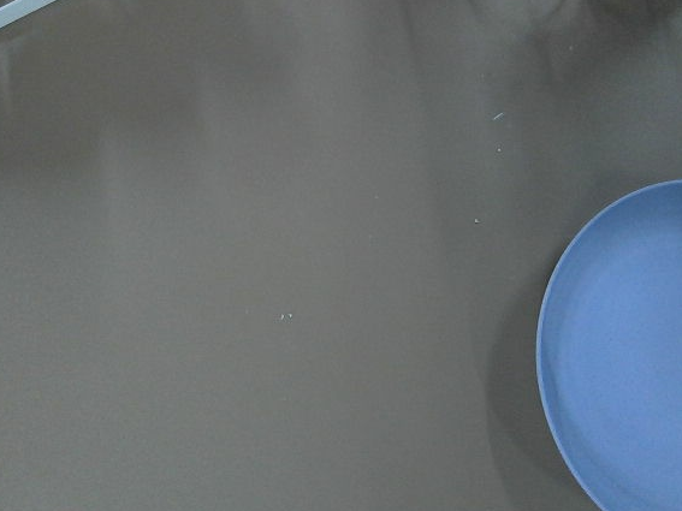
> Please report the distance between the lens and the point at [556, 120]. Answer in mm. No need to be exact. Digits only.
374
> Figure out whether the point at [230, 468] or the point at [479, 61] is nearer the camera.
point at [230, 468]
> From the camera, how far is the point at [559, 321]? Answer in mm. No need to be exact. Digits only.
348
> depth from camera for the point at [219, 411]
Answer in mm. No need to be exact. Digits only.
328
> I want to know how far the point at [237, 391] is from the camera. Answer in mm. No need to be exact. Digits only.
331
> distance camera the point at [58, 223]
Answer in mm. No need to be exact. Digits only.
338
